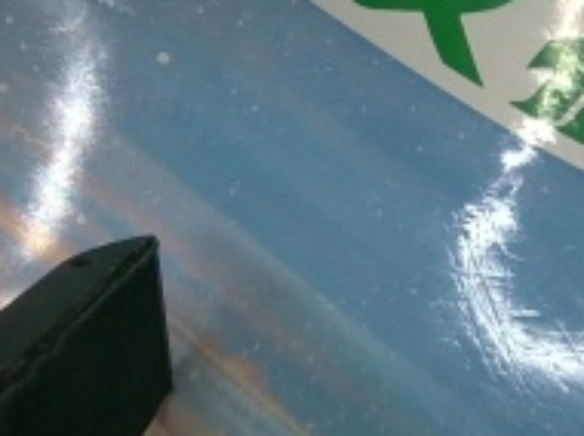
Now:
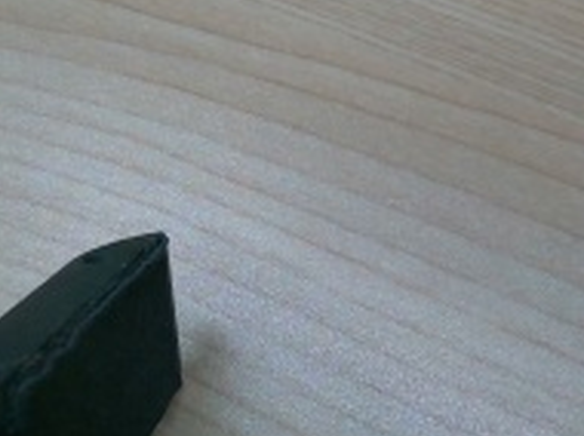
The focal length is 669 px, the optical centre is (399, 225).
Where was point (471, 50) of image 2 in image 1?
out of view
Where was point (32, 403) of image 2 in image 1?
on the gripper
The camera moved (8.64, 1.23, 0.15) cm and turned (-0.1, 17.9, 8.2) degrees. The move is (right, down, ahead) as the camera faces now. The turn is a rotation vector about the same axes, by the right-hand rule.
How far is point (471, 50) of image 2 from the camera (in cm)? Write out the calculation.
In image 1: out of view, so can't triangulate
Depth by eye ≈ 13.0 cm
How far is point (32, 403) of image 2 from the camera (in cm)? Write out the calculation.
In image 1: it moves with the camera, so can't triangulate
Depth by eye ≈ 5.7 cm
